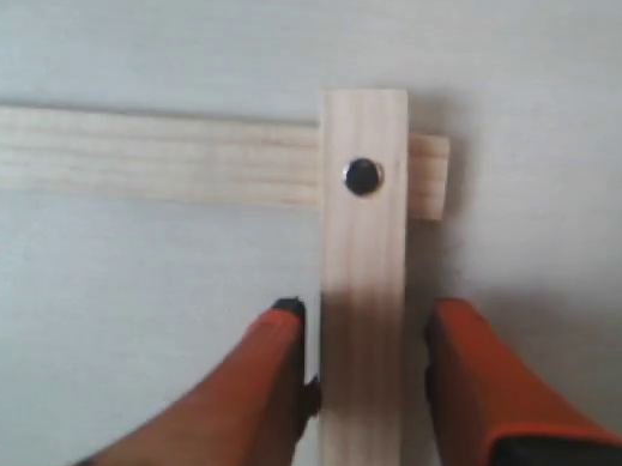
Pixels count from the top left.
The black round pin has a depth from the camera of 112 millimeters.
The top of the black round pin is 21 millimeters above the table.
